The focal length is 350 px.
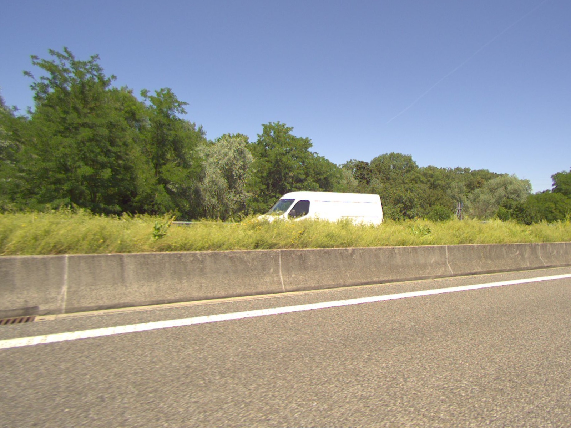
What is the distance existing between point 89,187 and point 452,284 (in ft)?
83.7

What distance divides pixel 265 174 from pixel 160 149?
991cm

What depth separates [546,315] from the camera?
17.4 feet

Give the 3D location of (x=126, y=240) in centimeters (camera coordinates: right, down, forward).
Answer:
(-264, 42, 607)

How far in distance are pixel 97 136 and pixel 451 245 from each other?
25089mm

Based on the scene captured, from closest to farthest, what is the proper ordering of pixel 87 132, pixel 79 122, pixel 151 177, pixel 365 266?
pixel 365 266 < pixel 87 132 < pixel 79 122 < pixel 151 177

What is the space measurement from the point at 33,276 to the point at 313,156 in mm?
31181

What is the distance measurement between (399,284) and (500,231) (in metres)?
5.86

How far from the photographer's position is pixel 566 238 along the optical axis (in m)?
13.1

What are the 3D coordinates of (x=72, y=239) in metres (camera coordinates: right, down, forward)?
(-3.61, 0.43, 6.27)

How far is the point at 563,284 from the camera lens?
26.1 feet

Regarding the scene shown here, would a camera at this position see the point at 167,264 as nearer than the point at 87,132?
Yes

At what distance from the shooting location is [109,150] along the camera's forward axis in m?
26.8

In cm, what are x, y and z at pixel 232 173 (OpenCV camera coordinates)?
(-638, -468, 4318)

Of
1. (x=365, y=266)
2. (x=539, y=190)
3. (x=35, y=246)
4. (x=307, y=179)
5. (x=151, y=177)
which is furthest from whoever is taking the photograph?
(x=539, y=190)

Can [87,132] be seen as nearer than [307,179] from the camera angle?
Yes

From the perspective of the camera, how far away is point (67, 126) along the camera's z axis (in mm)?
26090

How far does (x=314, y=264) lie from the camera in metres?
7.61

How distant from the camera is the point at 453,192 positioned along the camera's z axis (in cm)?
6843

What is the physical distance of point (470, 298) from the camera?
6.40 metres

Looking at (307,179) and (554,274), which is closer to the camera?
(554,274)

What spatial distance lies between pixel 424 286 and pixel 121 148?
25689mm

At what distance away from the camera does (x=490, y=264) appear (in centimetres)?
1028
